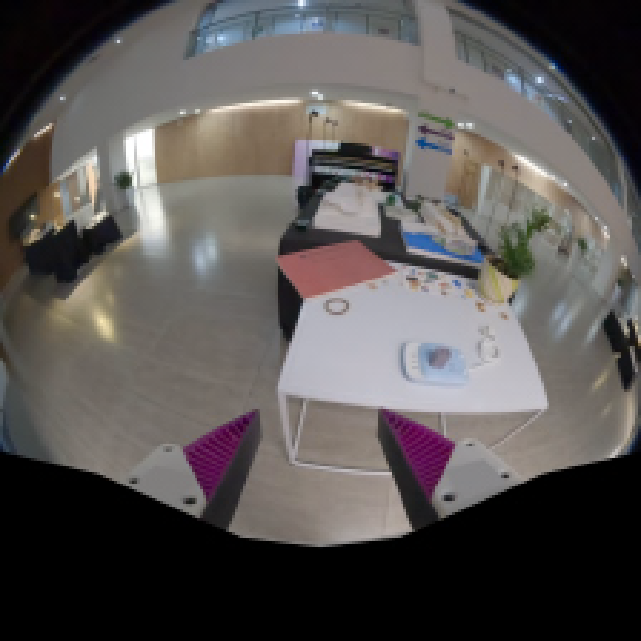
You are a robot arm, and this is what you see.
Depth estimate for the white rectangular table at pixel (367,359), please. (in metres) Return JSON.
Answer: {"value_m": 0.607}
Ranking the flat pink board at pixel (333,270) and the point at (422,253) by distance from the camera, which comes out farther? Return JSON.
Answer: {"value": "point at (422,253)"}
For this image, determine the depth of the green potted plant at pixel (519,253). (in metres) Return JSON.
Answer: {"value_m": 0.656}
How far apart, point to point, are the point at (490,261) and the darker desk at pixel (293,241), in metres? Return JSON.
Answer: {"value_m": 0.863}
depth from camera for the darker desk at pixel (293,241)
(in metres) Return JSON.
Answer: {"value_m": 1.109}
For this image, determine the depth of the point at (525,307). (in metres) Return JSON.
Answer: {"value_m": 2.240}
